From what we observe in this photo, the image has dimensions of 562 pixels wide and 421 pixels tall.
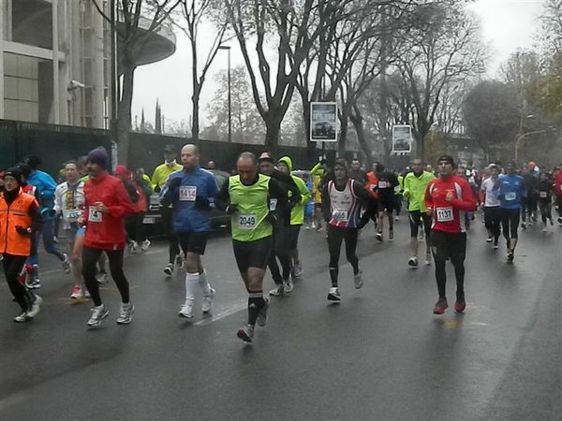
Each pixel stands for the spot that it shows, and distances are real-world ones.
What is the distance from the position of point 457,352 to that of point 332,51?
3367 centimetres

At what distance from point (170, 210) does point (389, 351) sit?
3149 millimetres

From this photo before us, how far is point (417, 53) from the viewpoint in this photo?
41.7 metres

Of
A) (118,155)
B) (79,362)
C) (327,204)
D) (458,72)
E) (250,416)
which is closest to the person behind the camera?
(250,416)

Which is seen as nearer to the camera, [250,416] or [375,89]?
[250,416]

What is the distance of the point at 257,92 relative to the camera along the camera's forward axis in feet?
104

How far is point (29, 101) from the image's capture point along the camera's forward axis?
35156 mm

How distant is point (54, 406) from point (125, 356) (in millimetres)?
1539

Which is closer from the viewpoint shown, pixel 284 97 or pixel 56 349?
pixel 56 349

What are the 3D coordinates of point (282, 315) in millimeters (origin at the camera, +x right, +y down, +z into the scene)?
(15, 1149, 9578)

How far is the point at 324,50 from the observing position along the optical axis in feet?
109

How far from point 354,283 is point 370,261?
348 cm

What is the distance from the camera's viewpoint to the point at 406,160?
68.1 metres

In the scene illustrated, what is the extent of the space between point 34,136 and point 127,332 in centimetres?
1557

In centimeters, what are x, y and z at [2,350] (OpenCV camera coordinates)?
(-245, 123, 774)

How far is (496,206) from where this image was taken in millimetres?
16922

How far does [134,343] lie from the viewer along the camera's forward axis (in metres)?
8.02

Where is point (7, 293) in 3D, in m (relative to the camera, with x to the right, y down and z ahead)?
(-3.45, 1.04, 11.05)

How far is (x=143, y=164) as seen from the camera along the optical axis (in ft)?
95.6

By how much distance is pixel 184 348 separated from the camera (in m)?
7.82

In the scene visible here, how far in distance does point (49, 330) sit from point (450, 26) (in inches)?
1027

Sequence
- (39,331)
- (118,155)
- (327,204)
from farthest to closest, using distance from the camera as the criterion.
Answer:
1. (118,155)
2. (327,204)
3. (39,331)

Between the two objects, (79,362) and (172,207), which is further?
(172,207)
